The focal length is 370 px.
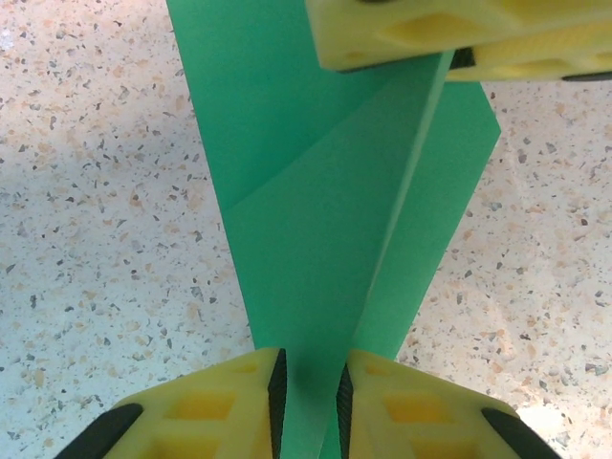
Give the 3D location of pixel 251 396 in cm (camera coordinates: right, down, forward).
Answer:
(-1.0, 3.0, 6.6)

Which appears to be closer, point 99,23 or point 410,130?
point 410,130

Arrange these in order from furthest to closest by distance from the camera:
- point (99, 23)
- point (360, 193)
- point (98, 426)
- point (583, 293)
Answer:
point (99, 23) → point (583, 293) → point (360, 193) → point (98, 426)

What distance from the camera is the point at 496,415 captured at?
0.060 m

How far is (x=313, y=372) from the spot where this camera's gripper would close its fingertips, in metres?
0.006

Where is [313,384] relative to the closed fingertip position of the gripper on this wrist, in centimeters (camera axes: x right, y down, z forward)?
(0.1, 0.7, 0.5)

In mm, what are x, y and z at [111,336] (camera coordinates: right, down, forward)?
(-63, 35, 120)

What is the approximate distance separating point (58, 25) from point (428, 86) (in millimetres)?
142

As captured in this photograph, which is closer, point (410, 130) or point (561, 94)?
point (410, 130)

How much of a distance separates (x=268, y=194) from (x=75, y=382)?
0.088 metres

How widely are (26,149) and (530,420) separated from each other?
18.7 cm

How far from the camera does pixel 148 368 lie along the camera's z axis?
0.386 feet

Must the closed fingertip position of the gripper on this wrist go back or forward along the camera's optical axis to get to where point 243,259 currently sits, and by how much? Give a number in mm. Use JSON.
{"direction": "forward", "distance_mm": 22}

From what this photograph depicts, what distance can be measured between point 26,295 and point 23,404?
3.5 centimetres

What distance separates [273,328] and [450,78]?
3.07 inches

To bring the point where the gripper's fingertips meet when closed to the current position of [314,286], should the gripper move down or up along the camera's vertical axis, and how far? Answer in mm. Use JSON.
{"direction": "up", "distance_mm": 20}

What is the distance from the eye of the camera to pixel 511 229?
117 mm

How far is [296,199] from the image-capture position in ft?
0.316

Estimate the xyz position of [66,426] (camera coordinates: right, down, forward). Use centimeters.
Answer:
(-7.6, 6.2, 11.7)

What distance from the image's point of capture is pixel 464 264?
4.58 inches

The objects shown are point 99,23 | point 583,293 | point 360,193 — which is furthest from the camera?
point 99,23

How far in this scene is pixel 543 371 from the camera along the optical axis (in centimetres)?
11.1

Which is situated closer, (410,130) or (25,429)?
(410,130)

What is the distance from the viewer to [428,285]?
0.116m

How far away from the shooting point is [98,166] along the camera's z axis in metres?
0.128

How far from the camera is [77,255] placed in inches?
4.88

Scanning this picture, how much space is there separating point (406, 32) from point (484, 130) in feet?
0.278
